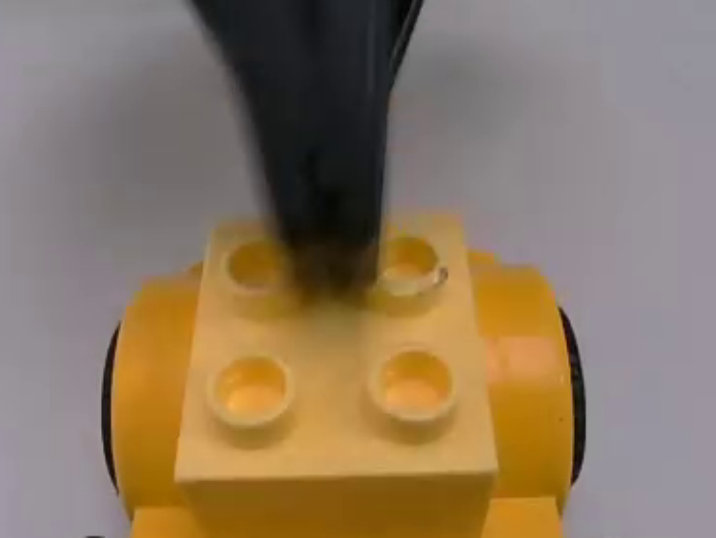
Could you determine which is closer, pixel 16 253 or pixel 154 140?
pixel 16 253

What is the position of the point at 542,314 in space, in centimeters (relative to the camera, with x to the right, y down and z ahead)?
(2.3, 0.6, 9.3)

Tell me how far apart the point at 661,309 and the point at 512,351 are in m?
0.055

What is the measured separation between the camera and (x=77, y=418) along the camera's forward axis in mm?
119

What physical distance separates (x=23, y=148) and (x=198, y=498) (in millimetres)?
117

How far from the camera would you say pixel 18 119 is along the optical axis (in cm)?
17.1

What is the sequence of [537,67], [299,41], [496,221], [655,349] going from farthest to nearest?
1. [537,67]
2. [496,221]
3. [655,349]
4. [299,41]

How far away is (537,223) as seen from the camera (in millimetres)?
146

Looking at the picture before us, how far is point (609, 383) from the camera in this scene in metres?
0.122

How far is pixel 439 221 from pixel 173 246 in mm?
71

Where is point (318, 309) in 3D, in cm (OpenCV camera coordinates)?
(-0.4, 0.5, 8.3)

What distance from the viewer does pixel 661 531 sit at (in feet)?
0.347

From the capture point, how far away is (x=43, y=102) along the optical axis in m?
0.174

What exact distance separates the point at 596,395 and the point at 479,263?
35mm

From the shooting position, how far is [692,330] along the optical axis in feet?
0.423

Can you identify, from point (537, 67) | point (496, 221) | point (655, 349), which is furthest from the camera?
point (537, 67)

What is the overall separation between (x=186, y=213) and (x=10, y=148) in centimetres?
4.7

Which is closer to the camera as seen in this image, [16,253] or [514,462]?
[514,462]

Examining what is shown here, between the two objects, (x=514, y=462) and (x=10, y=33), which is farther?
(x=10, y=33)

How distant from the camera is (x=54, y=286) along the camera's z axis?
0.452 ft

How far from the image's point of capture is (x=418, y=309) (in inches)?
3.23

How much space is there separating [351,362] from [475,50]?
126 mm

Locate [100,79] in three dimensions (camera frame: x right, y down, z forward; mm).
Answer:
(-62, -45, 180)
